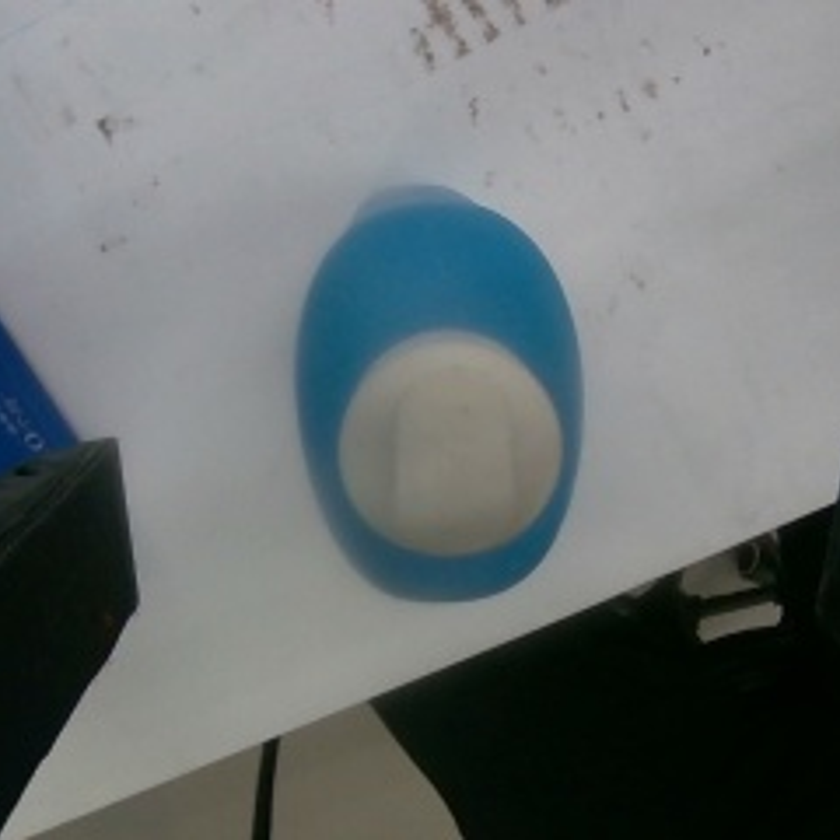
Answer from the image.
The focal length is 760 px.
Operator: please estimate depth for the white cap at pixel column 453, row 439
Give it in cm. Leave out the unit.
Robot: 10.3
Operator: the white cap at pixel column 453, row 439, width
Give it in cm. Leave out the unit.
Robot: 3.1
